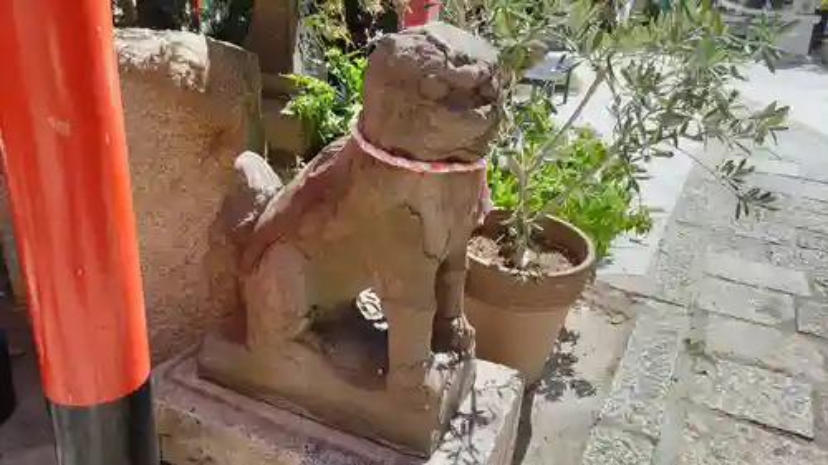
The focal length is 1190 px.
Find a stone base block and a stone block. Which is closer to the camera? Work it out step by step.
Stone base block: pixel (313, 442), depth ≈ 208.6 cm
Stone block: pixel (646, 373), depth ≈ 280.4 cm
Depths: 208.6 < 280.4
Closer to the camera: stone base block
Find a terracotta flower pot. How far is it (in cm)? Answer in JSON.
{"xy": [525, 302], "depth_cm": 256.2}
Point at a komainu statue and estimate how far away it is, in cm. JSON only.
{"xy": [368, 252], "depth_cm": 196.0}
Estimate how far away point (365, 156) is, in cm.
189.3
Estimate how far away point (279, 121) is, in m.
3.354
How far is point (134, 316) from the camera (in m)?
1.770
